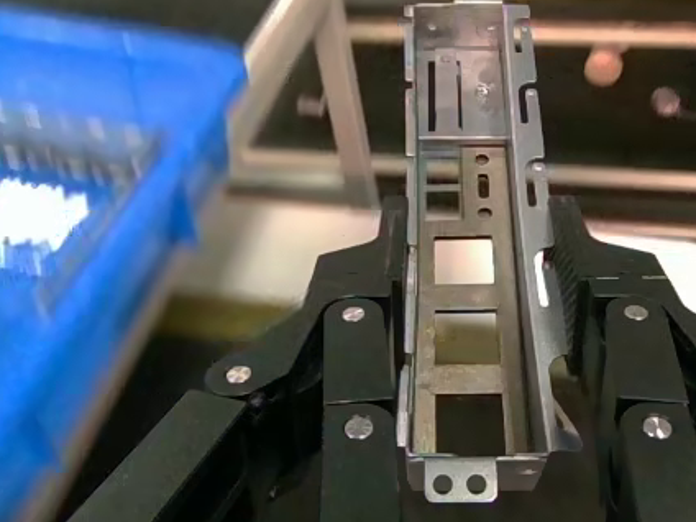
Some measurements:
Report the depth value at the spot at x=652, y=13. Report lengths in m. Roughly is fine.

Approx. 0.91 metres

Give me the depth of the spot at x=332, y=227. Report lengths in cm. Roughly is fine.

Approx. 68 centimetres

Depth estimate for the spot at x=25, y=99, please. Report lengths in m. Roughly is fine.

Approx. 0.43 metres

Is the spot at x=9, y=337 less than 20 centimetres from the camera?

No

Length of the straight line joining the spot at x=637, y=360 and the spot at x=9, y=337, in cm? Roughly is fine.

Approx. 30 centimetres

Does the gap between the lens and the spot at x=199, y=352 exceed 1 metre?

No

